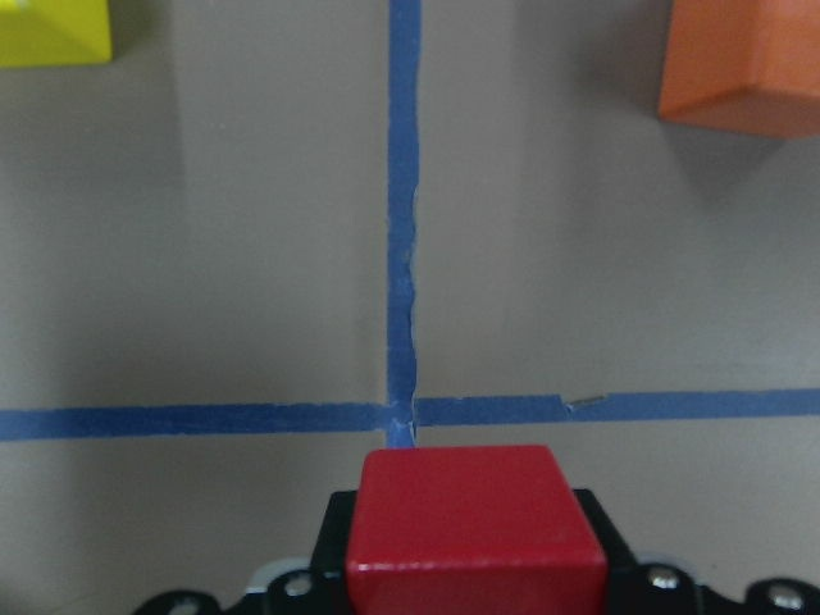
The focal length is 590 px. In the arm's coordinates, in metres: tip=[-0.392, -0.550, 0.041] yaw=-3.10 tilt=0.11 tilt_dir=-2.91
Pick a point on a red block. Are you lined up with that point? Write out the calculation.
Red block: pixel (479, 531)
Going straight down, the gripper lands at: (437, 468)
Offset right in the picture ≈ -0.002 m
Offset up in the picture ≈ 0.017 m (measured parallel to the ground, though from here the point appears below the landing spot)
Picture right, in the arm's axes = (cos(yaw), sin(yaw)) = (cos(-3.10), sin(-3.10)) = (-0.999, -0.042)
Picture up, in the arm's axes = (-sin(yaw), cos(yaw)) = (0.042, -0.999)
Move = offset right × picture right + offset up × picture up = -0.002 × (-0.999, -0.042) + 0.017 × (0.042, -0.999) = (0.003, -0.017) m
New position = tip + move = (-0.392, -0.550) + (0.003, -0.017) = (-0.389, -0.567) m
Distance to move = √(0.003² + (-0.017)²) = 0.017 m
Lined up (within 0.02 m)? 0.017 < 0.02, so yes
